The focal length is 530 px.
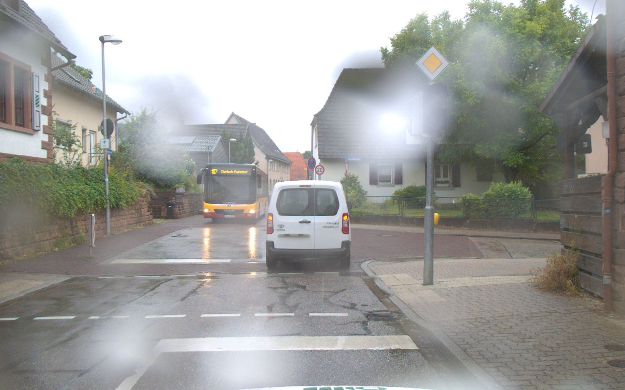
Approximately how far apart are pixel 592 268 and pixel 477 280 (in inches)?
82.5

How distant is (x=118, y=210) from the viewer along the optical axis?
62.3ft

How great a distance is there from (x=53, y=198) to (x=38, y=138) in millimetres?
4788

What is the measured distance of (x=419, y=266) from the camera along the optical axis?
430 inches

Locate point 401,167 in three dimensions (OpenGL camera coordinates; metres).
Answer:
(5.21, 1.42, -32.71)

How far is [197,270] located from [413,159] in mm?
23359

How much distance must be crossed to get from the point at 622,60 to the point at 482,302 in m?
3.30

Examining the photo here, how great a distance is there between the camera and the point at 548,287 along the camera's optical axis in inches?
301

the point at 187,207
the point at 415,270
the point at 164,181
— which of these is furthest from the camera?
the point at 164,181

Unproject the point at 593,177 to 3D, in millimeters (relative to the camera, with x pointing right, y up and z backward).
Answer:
(3623, 183, -6898)

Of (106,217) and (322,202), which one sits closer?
(322,202)

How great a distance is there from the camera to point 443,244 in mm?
16556

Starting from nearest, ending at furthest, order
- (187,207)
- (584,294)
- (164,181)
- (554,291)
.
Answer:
(584,294), (554,291), (187,207), (164,181)

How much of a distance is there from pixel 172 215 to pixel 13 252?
17186 mm

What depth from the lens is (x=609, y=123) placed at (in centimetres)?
602

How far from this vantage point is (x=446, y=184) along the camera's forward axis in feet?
108

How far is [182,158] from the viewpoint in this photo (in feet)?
121

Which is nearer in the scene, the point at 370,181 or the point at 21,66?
the point at 21,66

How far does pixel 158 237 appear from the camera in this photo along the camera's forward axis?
1709cm

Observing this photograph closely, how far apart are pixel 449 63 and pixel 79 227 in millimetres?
11336

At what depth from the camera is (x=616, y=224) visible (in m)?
5.85

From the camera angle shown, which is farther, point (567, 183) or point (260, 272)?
point (260, 272)

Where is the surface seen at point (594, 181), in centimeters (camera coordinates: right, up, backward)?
(361, 13, -685)
